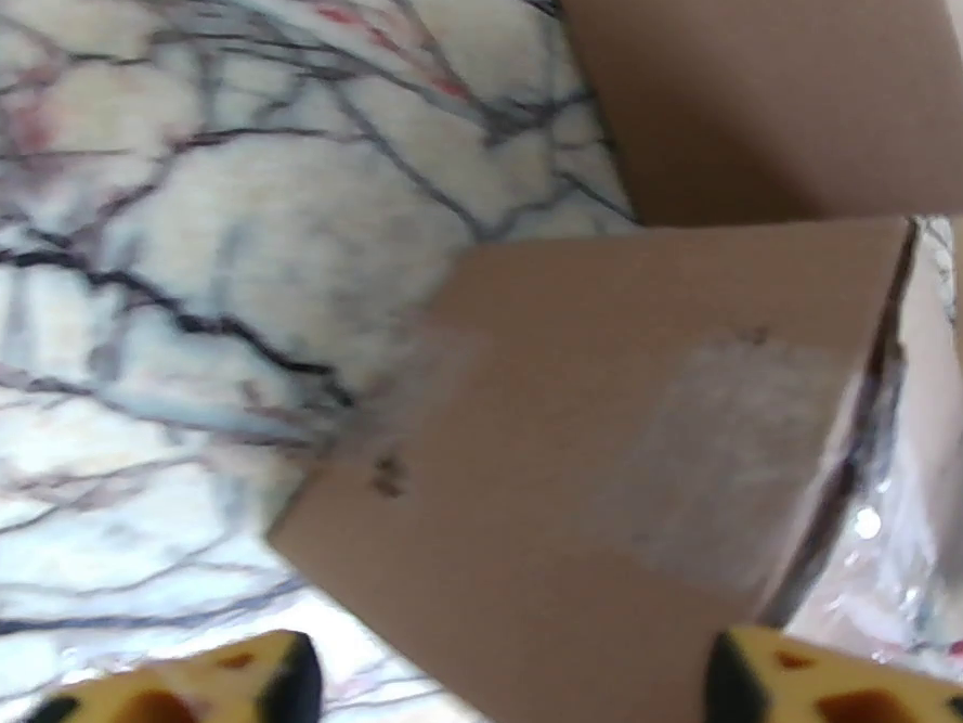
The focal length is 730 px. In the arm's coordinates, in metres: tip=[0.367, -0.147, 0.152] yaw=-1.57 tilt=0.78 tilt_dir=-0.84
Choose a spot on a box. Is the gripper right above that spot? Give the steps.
Box: pixel (639, 446)
Going straight down, the gripper lands at: (201, 461)
Error right in the image ≈ 0.056 m
Error up in the image ≈ 0.018 m
Image right, in the arm's axes = (cos(yaw), sin(yaw)) = (cos(-1.57), sin(-1.57)) = (0.001, -1.000)
Image up, in the arm's axes = (-sin(yaw), cos(yaw)) = (1.000, 0.001)
Move = error right × image right + error up × image up = 0.056 × (0.001, -1.000) + 0.018 × (1.000, 0.001) = (0.018, -0.056) m
Goal = tip + move = (0.367, -0.147) + (0.018, -0.056) = (0.385, -0.203) m
Distance to move = √(0.018² + (-0.056)²) = 0.059 m
Lined up (within 0.02 m)? 0.059 ≥ 0.02, so no
